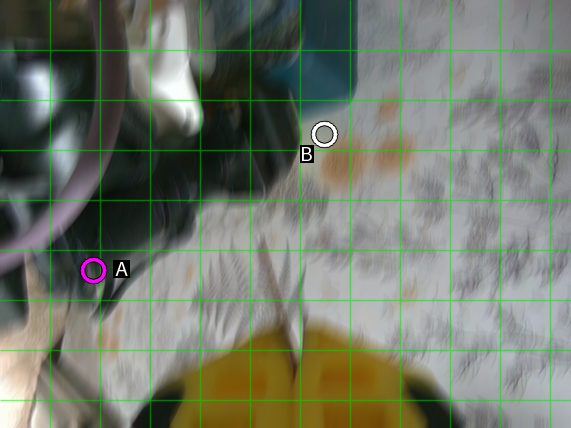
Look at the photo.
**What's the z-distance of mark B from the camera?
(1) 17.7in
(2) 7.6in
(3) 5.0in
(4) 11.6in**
(4) 11.6in

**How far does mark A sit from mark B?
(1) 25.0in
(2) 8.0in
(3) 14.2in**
(2) 8.0in

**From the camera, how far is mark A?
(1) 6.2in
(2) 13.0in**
(1) 6.2in

